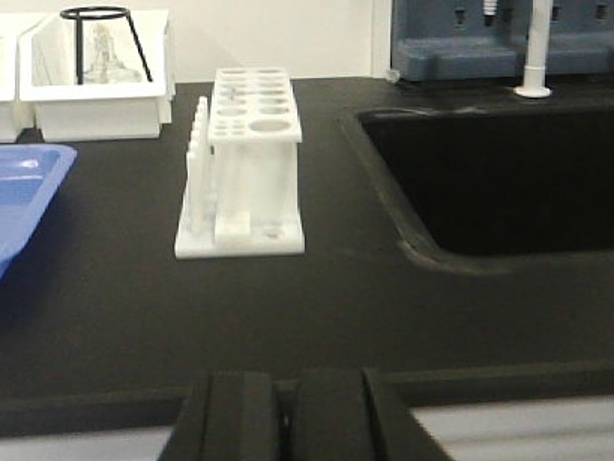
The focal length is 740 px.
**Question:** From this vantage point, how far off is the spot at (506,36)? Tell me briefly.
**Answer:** Close to 108.6 cm.

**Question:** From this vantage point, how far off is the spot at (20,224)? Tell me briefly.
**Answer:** Close to 54.4 cm.

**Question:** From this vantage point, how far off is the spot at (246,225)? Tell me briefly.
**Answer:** Close to 57.8 cm.

